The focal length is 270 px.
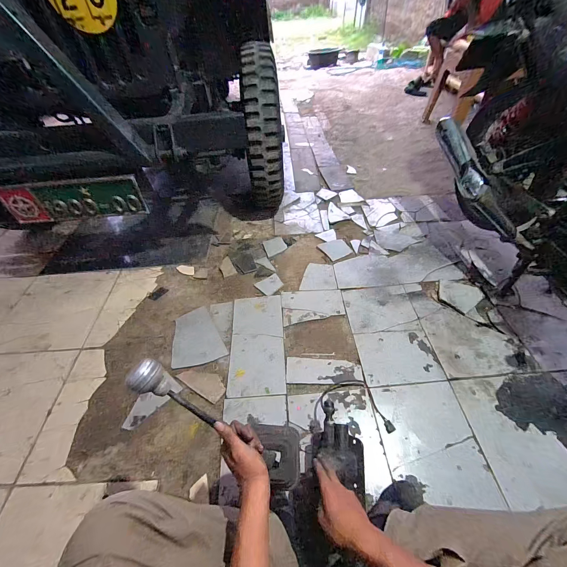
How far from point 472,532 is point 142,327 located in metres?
1.054

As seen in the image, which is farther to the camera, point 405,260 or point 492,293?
point 405,260

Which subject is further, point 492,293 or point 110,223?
point 110,223

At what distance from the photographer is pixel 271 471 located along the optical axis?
47.1 cm

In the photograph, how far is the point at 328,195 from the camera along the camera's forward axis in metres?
1.526

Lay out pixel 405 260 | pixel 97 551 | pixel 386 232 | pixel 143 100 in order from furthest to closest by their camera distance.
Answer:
pixel 386 232 > pixel 405 260 > pixel 143 100 > pixel 97 551

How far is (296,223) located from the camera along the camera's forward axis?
4.524 ft

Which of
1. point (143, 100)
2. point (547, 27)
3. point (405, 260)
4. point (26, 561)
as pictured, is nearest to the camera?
point (26, 561)

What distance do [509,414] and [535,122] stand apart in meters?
0.856

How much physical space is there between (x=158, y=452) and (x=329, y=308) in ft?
2.304

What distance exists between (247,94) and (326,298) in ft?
2.626

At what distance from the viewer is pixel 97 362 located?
92.3cm

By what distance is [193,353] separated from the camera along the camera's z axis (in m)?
0.939

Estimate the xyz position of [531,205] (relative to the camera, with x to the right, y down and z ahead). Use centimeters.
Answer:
(77.7, -24.3, 84.1)

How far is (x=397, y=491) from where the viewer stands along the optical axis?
626 millimetres

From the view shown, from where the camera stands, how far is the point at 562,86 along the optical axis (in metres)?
0.720

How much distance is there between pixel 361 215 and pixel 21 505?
1562 millimetres

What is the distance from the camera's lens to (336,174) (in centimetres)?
168.1

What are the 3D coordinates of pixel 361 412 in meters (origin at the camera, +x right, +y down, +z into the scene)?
(0.226, 0.373, 0.779)

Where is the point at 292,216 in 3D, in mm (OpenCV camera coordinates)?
(49, -353, 1418)

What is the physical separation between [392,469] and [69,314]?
1.232m

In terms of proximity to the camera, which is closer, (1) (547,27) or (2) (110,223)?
(1) (547,27)

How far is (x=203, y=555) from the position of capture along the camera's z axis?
1.213ft
